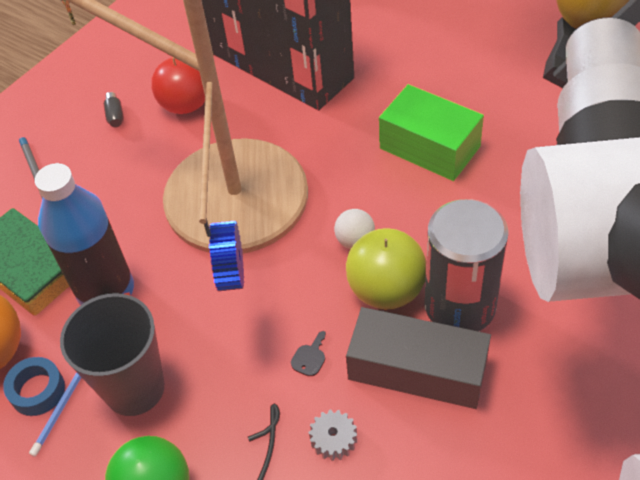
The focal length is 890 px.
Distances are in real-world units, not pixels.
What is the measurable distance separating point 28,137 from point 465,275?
0.546 m

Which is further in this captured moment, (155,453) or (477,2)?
(477,2)

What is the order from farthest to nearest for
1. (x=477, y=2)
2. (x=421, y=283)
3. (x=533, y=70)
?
1. (x=477, y=2)
2. (x=533, y=70)
3. (x=421, y=283)

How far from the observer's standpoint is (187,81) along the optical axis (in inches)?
38.15

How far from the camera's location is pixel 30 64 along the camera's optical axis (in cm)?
209.2

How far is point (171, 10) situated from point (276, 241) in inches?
15.79

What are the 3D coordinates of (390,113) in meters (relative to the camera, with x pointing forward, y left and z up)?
(0.922, -0.073, 0.131)

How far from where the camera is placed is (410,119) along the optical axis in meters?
0.915

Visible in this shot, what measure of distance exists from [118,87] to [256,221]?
0.927 feet

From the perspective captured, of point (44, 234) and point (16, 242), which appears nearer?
point (44, 234)

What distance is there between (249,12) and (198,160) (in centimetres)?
16.9

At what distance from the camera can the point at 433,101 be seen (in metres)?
0.929

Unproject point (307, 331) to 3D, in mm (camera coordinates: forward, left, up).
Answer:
(828, 12, -85)

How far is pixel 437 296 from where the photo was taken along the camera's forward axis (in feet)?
2.552

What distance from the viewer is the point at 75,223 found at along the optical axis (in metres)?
0.759

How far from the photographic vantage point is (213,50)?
1062mm

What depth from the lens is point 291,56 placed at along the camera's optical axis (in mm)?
962
